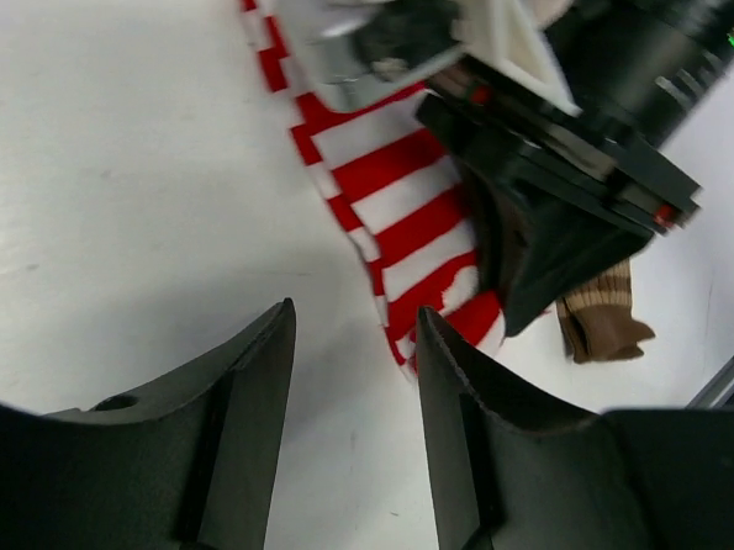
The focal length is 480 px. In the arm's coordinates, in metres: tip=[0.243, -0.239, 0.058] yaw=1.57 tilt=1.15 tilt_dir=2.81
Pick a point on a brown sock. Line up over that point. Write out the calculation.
Brown sock: pixel (601, 328)
Spot straight below the gripper: (286, 317)
Gap right in the picture ≈ 0.195 m
Gap up in the picture ≈ -0.001 m
Picture right, in the arm's axes = (cos(yaw), sin(yaw)) = (cos(1.57), sin(1.57)) = (0.001, 1.000)
Picture up, in the arm's axes = (-sin(yaw), cos(yaw)) = (-1.000, 0.001)
Move = gap right × picture right + gap up × picture up = 0.195 × (0.001, 1.000) + (-0.001) × (-1.000, 0.001) = (0.001, 0.195) m
Target = tip + move = (0.243, -0.239) + (0.001, 0.195) = (0.244, -0.044) m
Length of the move = √(0.001² + 0.195²) = 0.195 m
Lined up already (within 0.02 m)? 0.195 ≥ 0.02, so no
